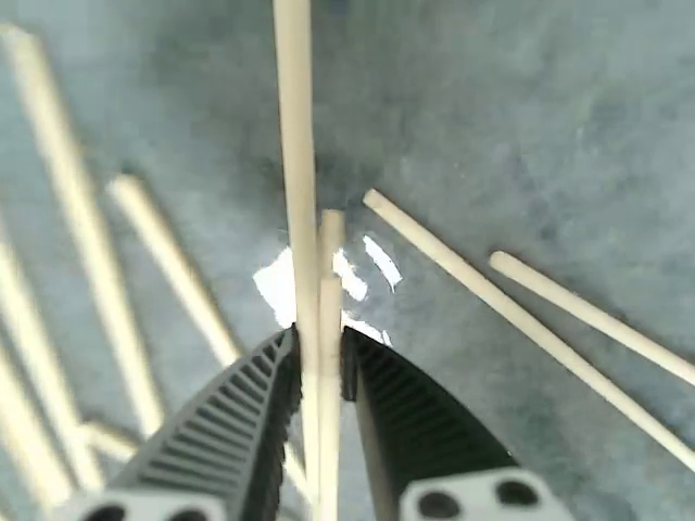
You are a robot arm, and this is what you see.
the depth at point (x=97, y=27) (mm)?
116 millimetres
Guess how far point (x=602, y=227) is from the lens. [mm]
150 millimetres
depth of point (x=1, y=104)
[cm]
12.4 centimetres
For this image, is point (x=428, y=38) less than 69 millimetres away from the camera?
No
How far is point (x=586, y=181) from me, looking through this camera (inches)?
5.6 inches
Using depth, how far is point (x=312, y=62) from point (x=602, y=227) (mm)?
99 millimetres
